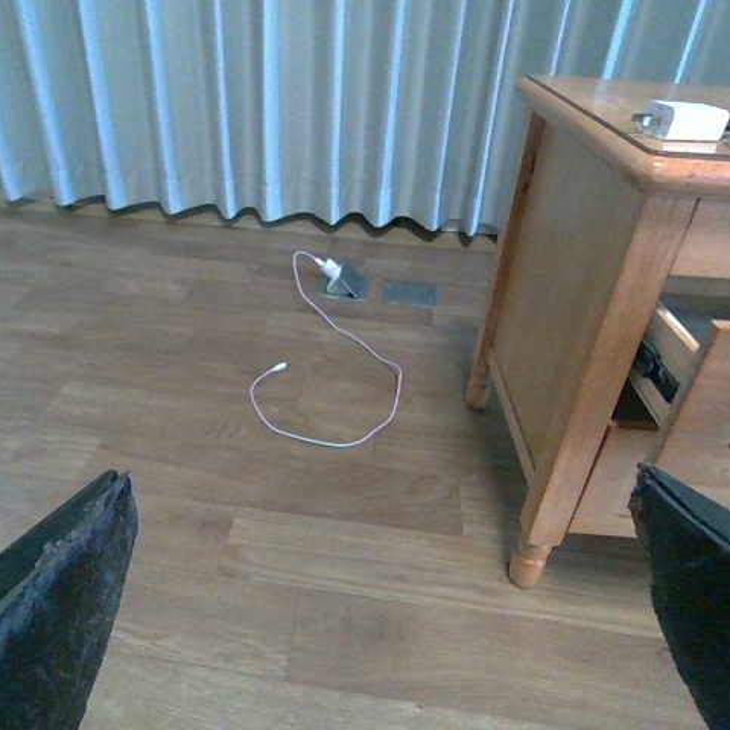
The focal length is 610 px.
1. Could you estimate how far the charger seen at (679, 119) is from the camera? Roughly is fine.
18 in.
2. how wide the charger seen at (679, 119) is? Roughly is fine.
1 in.
